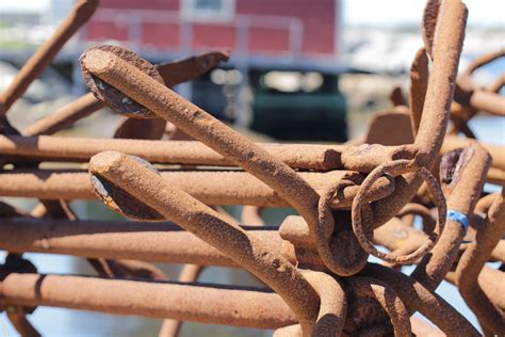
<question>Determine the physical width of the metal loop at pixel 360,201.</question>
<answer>0.10m</answer>
